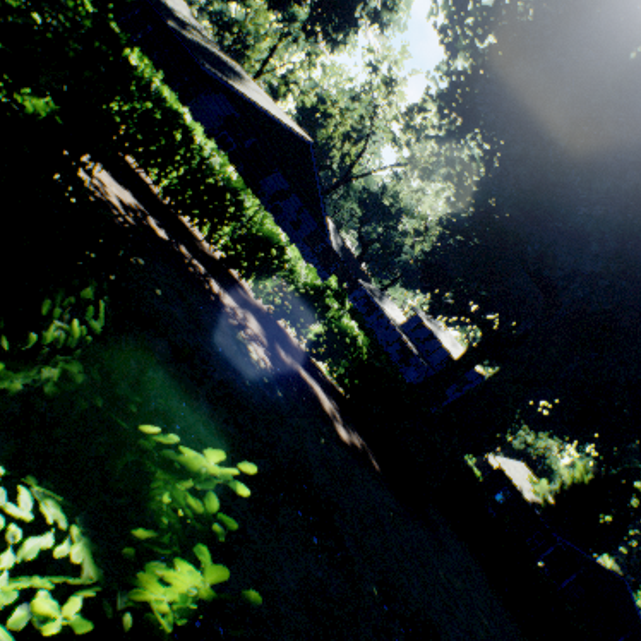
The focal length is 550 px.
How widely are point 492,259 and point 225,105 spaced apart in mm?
14154

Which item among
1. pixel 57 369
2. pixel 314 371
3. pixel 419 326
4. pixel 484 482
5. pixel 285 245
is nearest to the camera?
pixel 57 369

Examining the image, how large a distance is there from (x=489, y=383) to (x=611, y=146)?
33.2ft

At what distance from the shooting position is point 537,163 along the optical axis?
613 inches

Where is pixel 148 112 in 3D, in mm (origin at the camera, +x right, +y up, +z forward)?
(-4597, 5646, 14516)

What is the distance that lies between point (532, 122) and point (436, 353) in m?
59.8

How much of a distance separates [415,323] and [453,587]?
57.5 meters

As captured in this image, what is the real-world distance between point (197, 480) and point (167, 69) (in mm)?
29803

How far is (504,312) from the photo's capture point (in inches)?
1994

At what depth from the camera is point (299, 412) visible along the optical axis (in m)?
14.9

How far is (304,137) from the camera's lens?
2658 centimetres

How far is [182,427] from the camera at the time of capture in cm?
808

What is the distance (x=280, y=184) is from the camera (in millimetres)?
28504

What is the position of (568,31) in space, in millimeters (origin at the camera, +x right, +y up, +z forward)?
(7998, 9304, 15980)

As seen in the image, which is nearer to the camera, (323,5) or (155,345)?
(155,345)

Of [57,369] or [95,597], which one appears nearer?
[95,597]

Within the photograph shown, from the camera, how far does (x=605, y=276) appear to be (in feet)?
56.3

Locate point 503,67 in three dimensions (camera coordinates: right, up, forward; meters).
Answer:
(5.76, 7.96, 15.92)

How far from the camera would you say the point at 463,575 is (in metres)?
21.7

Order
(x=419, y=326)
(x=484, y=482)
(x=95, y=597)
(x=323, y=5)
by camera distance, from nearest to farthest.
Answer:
(x=95, y=597)
(x=323, y=5)
(x=484, y=482)
(x=419, y=326)

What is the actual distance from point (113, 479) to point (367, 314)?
254 feet

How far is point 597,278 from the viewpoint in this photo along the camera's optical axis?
672 inches

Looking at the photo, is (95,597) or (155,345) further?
(155,345)
